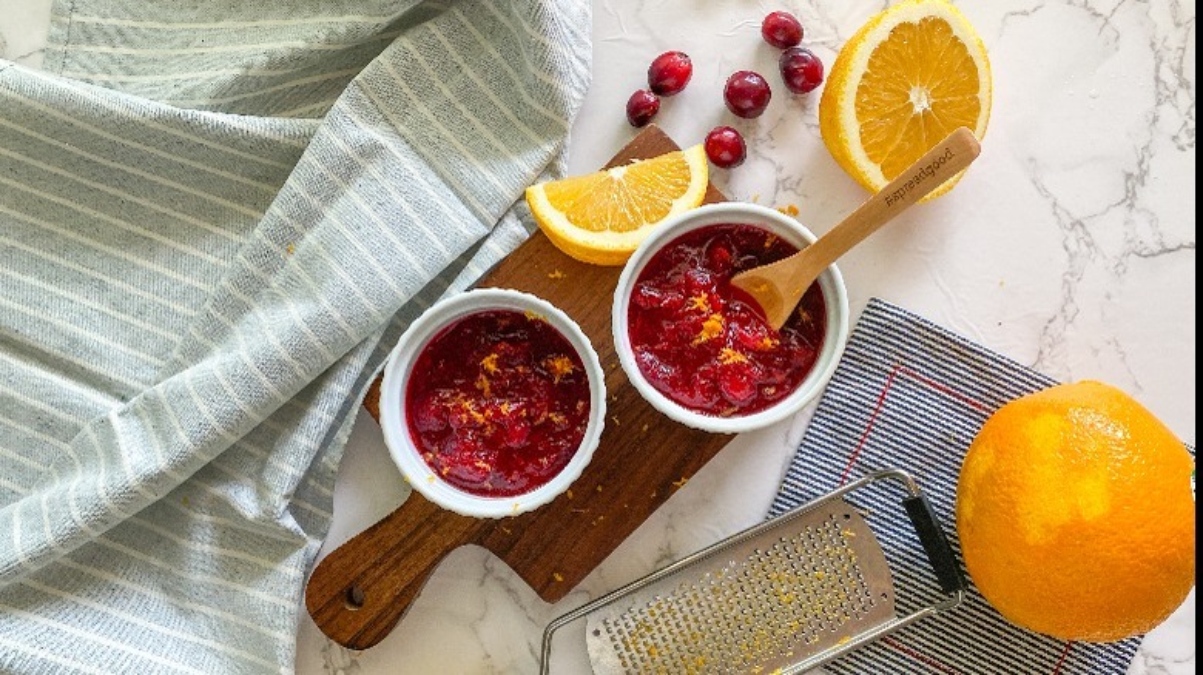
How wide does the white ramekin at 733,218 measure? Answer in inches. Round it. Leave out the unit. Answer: 3
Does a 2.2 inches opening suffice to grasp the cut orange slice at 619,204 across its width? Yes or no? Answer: Yes.
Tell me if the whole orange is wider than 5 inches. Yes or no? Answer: No.
